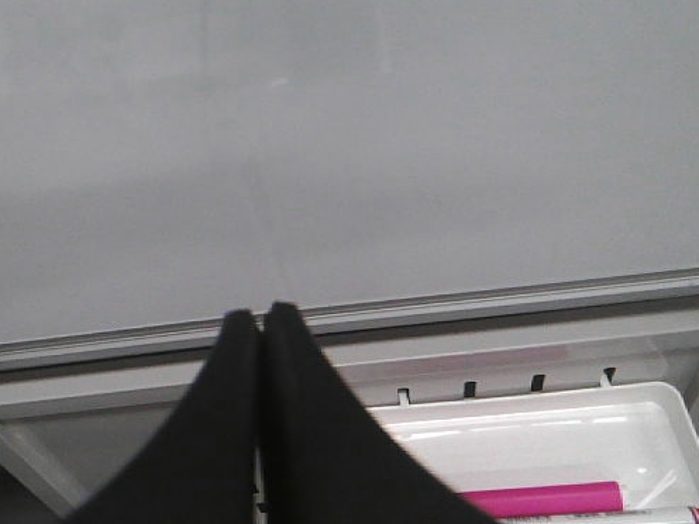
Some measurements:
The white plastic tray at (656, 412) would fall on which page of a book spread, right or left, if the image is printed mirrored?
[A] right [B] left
[B] left
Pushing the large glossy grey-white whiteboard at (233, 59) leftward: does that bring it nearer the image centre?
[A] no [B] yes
[A] no
